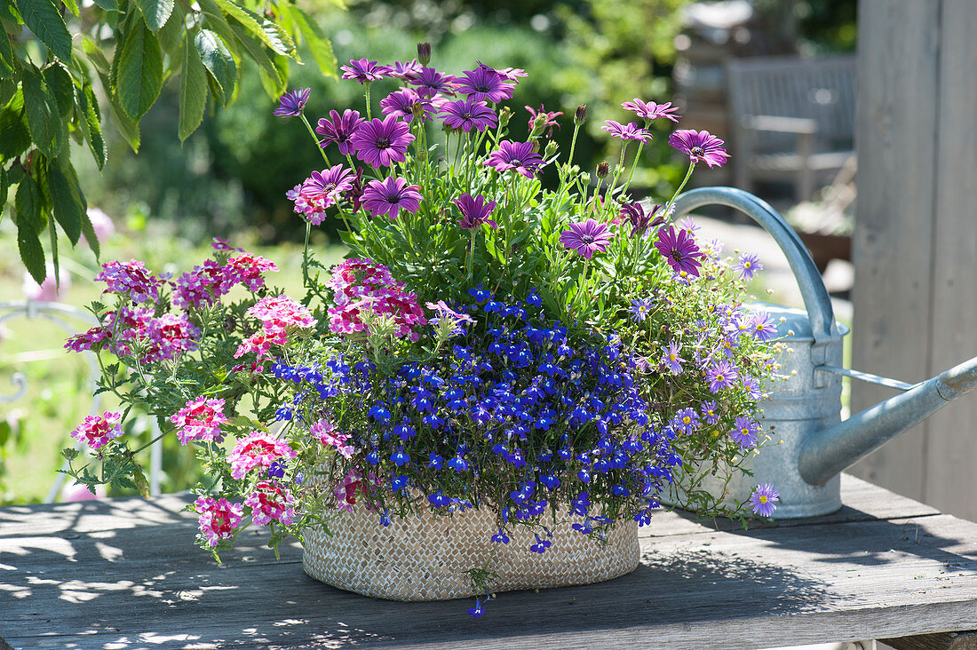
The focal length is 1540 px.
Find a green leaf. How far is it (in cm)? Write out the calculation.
Location: (192, 91)
Edge pixels: (186, 138), (188, 35)
Apparent span = √((188 − 186)² + (138 − 35)²) = 103 px
Actual span ≈ 9.6 cm
Depth = focal length × actual span ÷ apparent span = 1540 × 9.6 ÷ 103 = 143.5 cm
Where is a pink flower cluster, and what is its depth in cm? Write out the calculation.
Location: (370, 298)
Edge pixels: (325, 282), (426, 319)
Apparent span = √((426 − 325)² + (319 − 282)²) = 108 px
Actual span ≈ 9.4 cm
Depth = focal length × actual span ÷ apparent span = 1540 × 9.4 ÷ 108 = 134.0 cm
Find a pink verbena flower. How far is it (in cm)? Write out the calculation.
Location: (257, 453)
Edge pixels: (227, 462), (287, 444)
Apparent span = √((287 − 227)² + (462 − 444)²) = 63 px
Actual span ≈ 5.3 cm
Depth = focal length × actual span ÷ apparent span = 1540 × 5.3 ÷ 63 = 129.6 cm
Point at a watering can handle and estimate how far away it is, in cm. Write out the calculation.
Location: (782, 241)
Edge pixels: (714, 187), (837, 335)
Apparent span = √((837 − 714)² + (335 − 187)²) = 192 px
Actual span ≈ 19.9 cm
Depth = focal length × actual span ÷ apparent span = 1540 × 19.9 ÷ 192 = 159.6 cm
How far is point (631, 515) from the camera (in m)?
1.405
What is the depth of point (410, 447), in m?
1.341
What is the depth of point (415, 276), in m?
1.401
